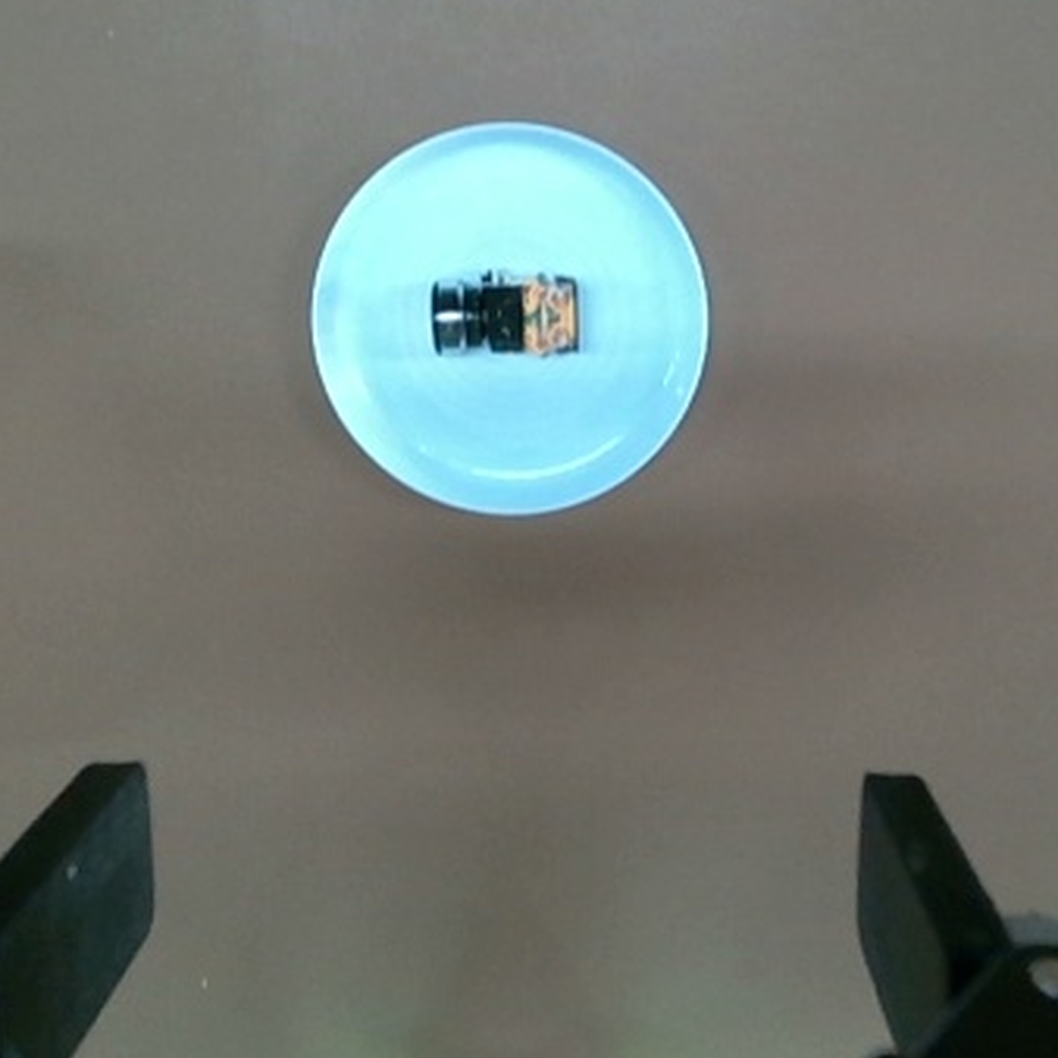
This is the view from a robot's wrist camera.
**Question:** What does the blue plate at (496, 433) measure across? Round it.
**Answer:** Around 18 cm.

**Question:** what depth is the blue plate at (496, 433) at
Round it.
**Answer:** Around 59 cm.

